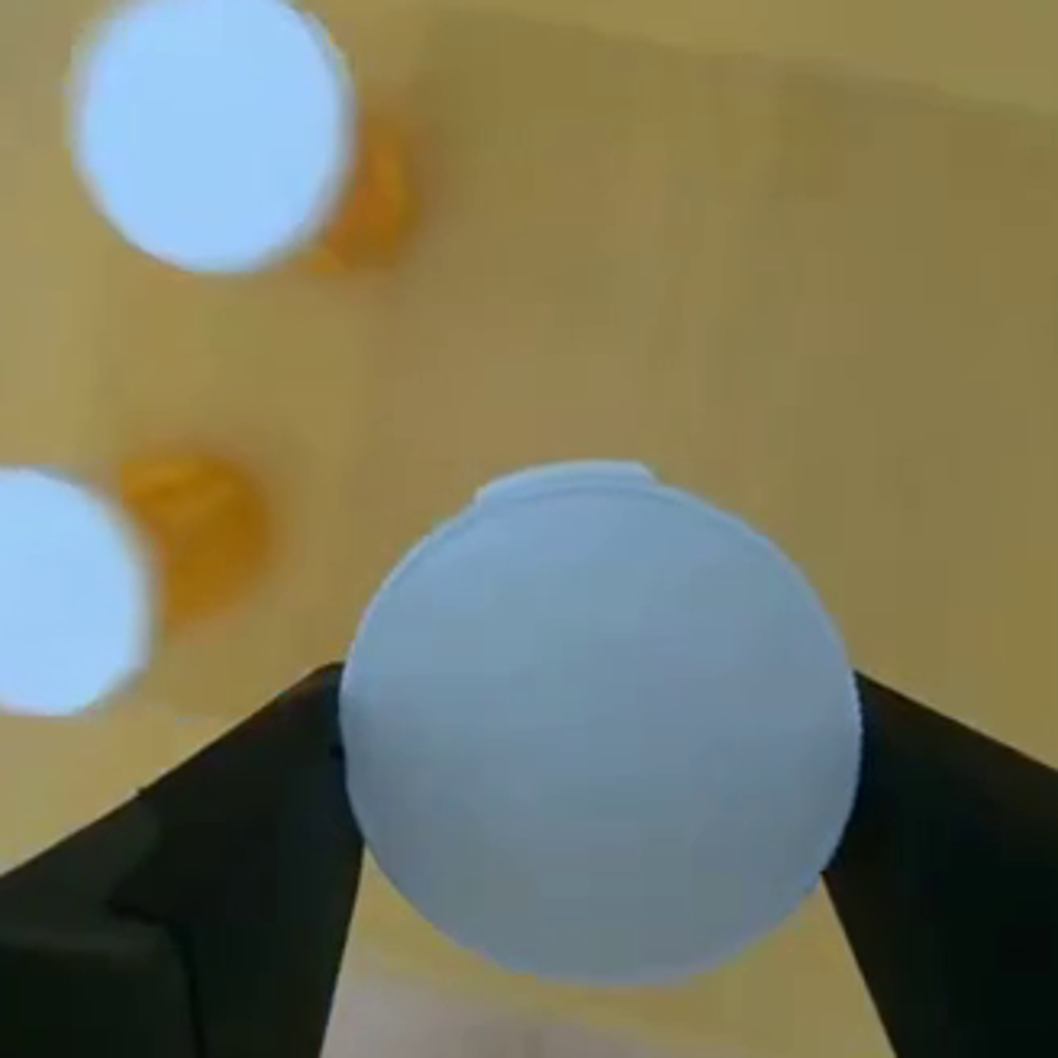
**Hey, how wide's the white cap @ (601, 730) (cm)?**
~4.6 cm

**At what distance from the camera does the white cap @ (601, 730) appear (cm)?**
~9.2 cm

